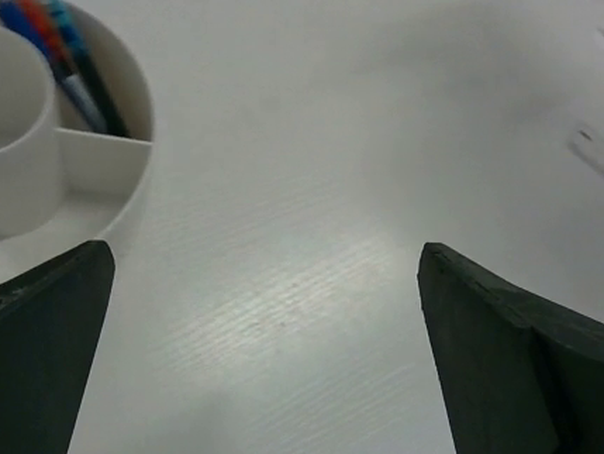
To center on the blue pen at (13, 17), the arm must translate left.
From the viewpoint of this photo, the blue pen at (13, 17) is 249 mm away.
